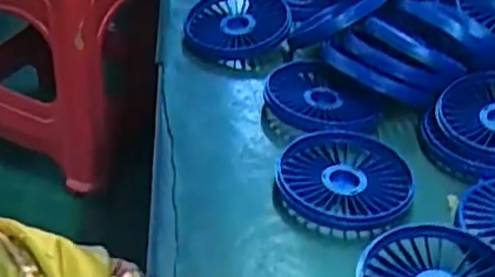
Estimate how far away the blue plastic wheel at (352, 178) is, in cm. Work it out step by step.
Endpoints: (274, 184), (414, 184)
Real span: about 9.0 cm
Apparent span = 414 - 274 = 140 px
Focal length: about 710 px
Depth = focal length * real span / apparent span = 710 * 9.0 / 140 = 45.6 cm
